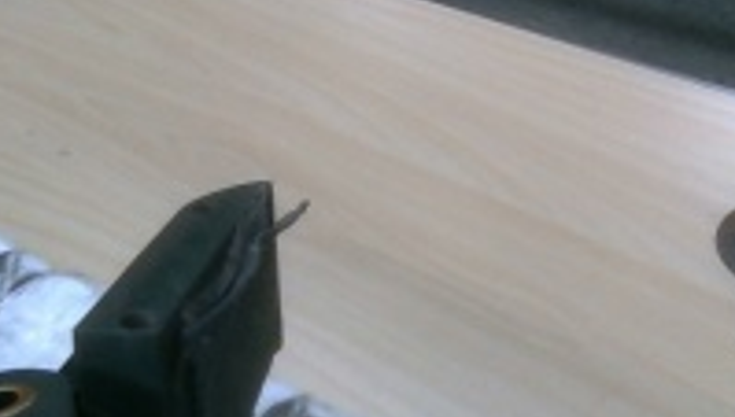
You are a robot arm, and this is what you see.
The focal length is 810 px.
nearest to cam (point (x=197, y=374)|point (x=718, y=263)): Point (x=197, y=374)
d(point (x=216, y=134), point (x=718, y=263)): 27.6 centimetres
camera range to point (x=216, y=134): 46.3 centimetres
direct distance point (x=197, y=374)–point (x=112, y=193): 39.4 centimetres
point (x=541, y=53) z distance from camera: 45.6 centimetres
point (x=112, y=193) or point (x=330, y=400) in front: Point (x=330, y=400)
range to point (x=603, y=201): 38.0 centimetres
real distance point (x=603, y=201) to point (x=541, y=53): 11.6 centimetres
